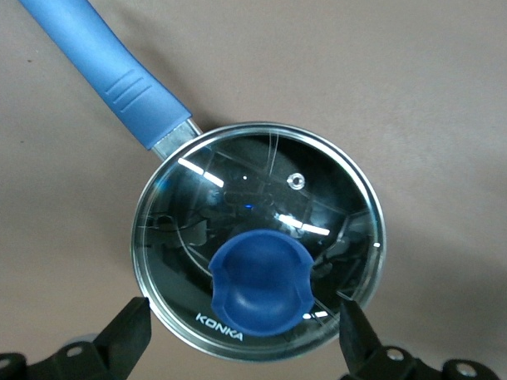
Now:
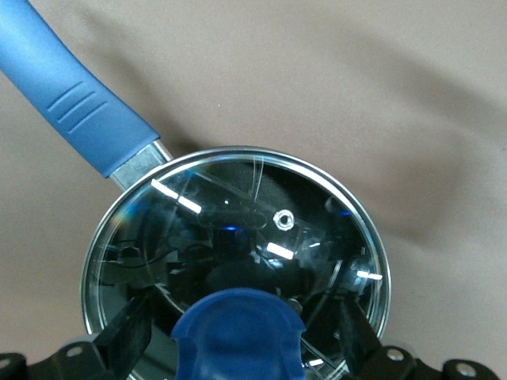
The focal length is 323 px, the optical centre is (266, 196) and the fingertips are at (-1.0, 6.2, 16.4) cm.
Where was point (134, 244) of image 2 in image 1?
[166, 214]
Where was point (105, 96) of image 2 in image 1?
[150, 81]
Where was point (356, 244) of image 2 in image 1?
[357, 205]
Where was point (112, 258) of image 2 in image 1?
[150, 224]
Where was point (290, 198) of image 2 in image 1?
[300, 165]
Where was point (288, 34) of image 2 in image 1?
[298, 25]
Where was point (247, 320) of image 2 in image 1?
[268, 256]
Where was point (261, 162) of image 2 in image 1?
[276, 135]
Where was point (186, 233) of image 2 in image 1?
[211, 204]
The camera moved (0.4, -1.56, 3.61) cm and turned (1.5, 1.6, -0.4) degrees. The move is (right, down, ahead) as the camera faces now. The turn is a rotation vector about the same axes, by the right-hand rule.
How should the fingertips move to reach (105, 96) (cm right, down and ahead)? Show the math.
Same point in image 1: (150, 81)
Lens distortion: small
Without the rotation = (150, 81) rotated by (-1.5, -1.6, 0.4) degrees = (142, 88)
Shift in x = 142 - 105 = 37 px
Pixels from centre = 142 - 266 = -124 px
Depth = (focal length × move right - pixels from centre × move ahead) / shift = (323 × 0.4 - (-124) × 3.61) / 37 = (129.2 - (-447.64)) / 37 = 576.84 / 37 = 15.6 cm
Right of the camera = (x - centre x) × depth / focal length = (105 - 266) × 15.6 / 323 = -7.8 cm
Down from the camera = (y - centre y) × depth / focal length = (96 - 196) × 15.6 / 323 = -4.8 cm
Offset = (right, down, depth) - fingertips = (-7.8, -4.8, 15.6) - (-1.0, 6.2, 16.4) = (-6.8, -11.0, -0.8) cm
Between the fingers? no
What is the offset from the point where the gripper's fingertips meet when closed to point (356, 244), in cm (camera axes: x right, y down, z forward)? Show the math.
Same point in image 1: (357, 205)
Lens distortion: small
Without the rotation = (357, 205) rotated by (-1.5, -1.6, 0.4) degrees = (347, 214)
Shift in y = 214 - 244 = -30 px
Pixels from centre = 214 - 196 = 18 px
Depth = (focal length × move down - pixels from centre × move ahead) / shift = (323 × (-1.56) - 18 × 3.61) / (-30) = (-503.88 - 64.98) / (-30) = -568.86 / (-30) = 19.0 cm
Right of the camera = (x - centre x) × depth / focal length = (356 - 266) × 19.0 / 323 = 5.3 cm
Down from the camera = (y - centre y) × depth / focal length = (244 - 196) × 19.0 / 323 = 2.8 cm
Offset = (right, down, depth) - fingertips = (5.3, 2.8, 19.0) - (-1.0, 6.2, 16.4) = (6.3, -3.4, 2.6) cm
Between the fingers? no
